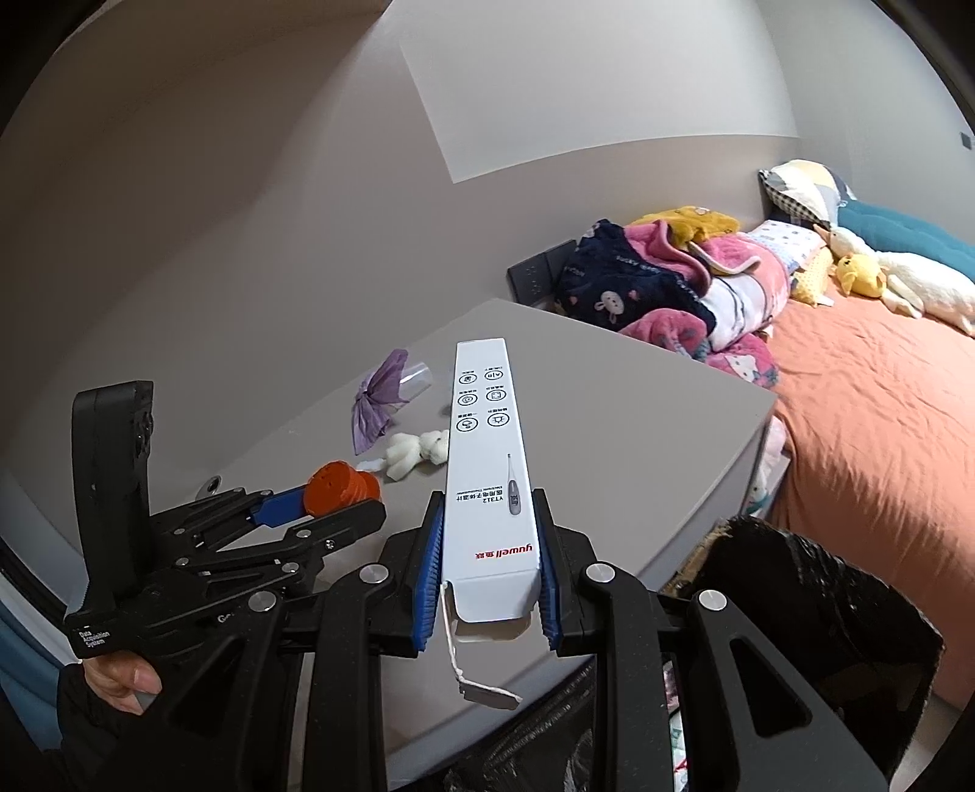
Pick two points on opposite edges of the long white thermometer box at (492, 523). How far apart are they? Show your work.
Real size ≈ 2.5 cm
Endpoints: (444, 522), (535, 524)
Size in the image = √((535 − 444)² + (524 − 522)²) = 91 px
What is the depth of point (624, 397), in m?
0.341
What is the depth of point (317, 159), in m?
0.399
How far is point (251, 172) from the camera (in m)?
0.356
